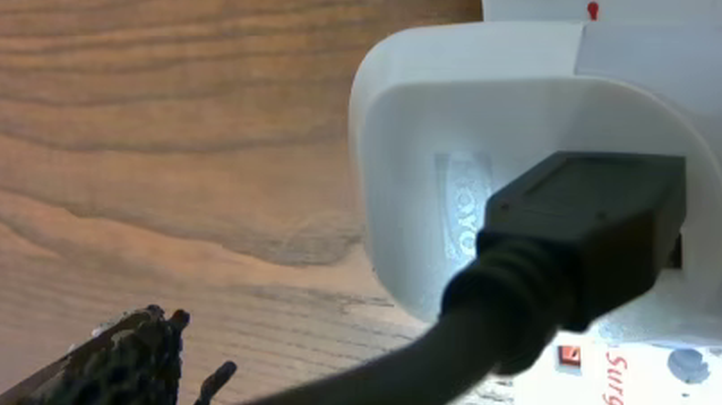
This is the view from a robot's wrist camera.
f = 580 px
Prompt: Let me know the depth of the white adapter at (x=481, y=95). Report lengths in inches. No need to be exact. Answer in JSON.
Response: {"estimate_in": 3}

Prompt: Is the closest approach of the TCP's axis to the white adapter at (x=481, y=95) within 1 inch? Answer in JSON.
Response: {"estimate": false}

